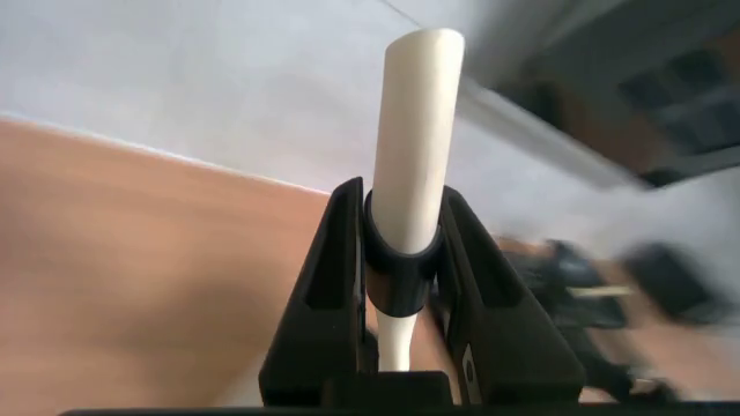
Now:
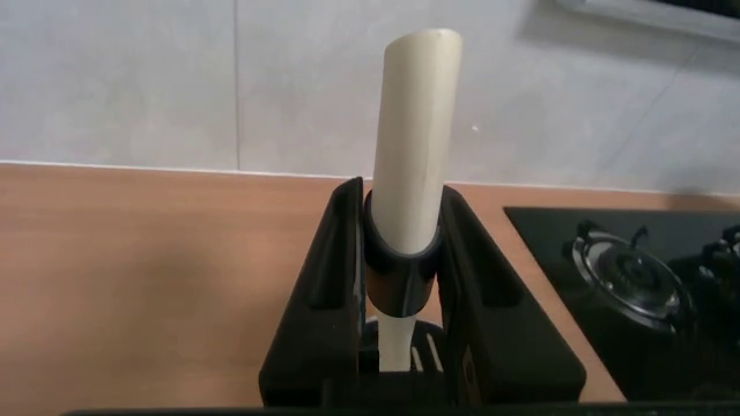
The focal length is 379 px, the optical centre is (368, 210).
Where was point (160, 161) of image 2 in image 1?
[69, 127]
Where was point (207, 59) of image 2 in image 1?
[162, 47]
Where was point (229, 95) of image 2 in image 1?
[173, 84]
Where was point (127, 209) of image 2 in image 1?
[32, 177]
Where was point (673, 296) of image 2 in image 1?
hidden
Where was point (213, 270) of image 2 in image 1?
[135, 258]
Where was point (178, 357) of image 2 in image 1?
[101, 342]
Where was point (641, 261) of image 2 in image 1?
hidden
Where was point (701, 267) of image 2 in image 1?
hidden
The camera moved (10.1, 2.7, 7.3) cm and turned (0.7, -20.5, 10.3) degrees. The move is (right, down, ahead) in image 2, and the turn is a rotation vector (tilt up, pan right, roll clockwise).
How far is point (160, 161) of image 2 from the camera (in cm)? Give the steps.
Match in image 1: (69, 127)
Lens distortion: small
Without the rotation = (69, 127) rotated by (-0.7, 20.5, -10.3) degrees = (239, 180)
Parallax in x = 239 − 160 = 79 px
Pixels from centre = 239 − 368 = -129 px
Depth = (focal length × move right − pixels from centre × move ahead) / parallax = (379 × 10.1 − (-129) × 7.3) / 79 = (3827.9 − (-941.7)) / 79 = 4769.6 / 79 = 60.4 cm
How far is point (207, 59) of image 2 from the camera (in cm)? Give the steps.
Match in image 1: (162, 47)
Lens distortion: small
Without the rotation = (162, 47) rotated by (-0.7, 20.5, -10.3) degrees = (293, 95)
Parallax in x = 293 − 207 = 86 px
Pixels from centre = 293 − 368 = -75 px
Depth = (focal length × move right − pixels from centre × move ahead) / parallax = (379 × 10.1 − (-75) × 7.3) / 86 = (3827.9 − (-547.5)) / 86 = 4375.4 / 86 = 50.9 cm
